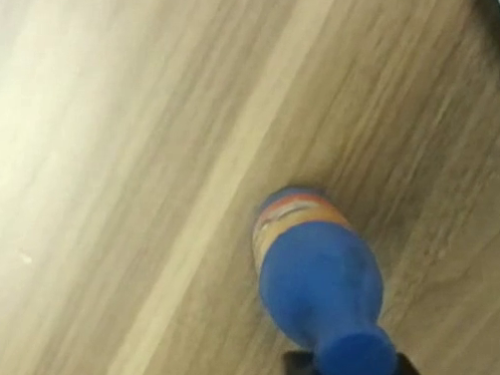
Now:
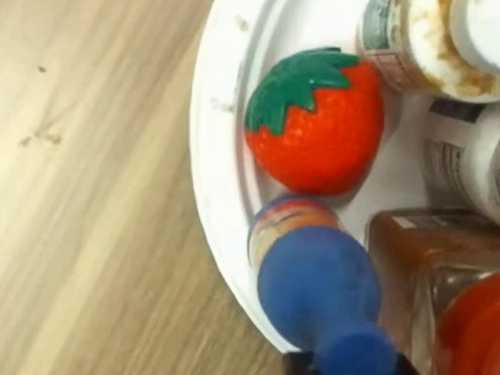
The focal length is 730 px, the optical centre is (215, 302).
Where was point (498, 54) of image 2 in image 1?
out of view
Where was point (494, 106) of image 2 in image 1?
out of view
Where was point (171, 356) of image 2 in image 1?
[402, 125]
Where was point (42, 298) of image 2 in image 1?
[251, 55]
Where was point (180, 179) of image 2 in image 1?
out of view
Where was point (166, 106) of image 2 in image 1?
out of view
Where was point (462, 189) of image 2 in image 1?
out of view
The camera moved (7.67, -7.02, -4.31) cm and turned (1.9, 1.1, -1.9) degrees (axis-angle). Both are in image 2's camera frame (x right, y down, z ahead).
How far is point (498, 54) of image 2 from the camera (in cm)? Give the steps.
Match in image 1: out of view, so can't triangulate
Estimated depth: about 16.4 cm
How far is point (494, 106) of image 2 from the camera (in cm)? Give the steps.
Match in image 1: out of view, so can't triangulate
Estimated depth: about 20.1 cm
